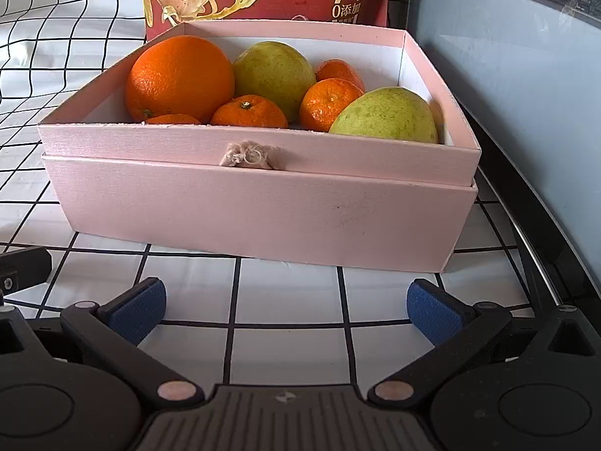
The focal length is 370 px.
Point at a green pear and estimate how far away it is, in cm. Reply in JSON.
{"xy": [272, 70], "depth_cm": 23.4}
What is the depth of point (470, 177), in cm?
13.1
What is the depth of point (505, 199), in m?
0.17
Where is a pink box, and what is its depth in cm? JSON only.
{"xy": [365, 202], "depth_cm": 14.3}
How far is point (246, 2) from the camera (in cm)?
28.3
